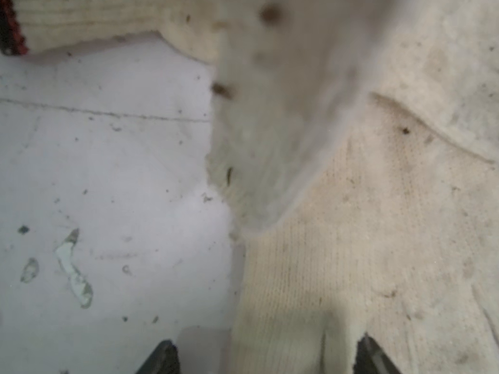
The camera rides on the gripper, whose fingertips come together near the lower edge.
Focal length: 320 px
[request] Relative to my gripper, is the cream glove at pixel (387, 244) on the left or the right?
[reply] right
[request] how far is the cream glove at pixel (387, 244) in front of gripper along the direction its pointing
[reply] approximately 29 mm
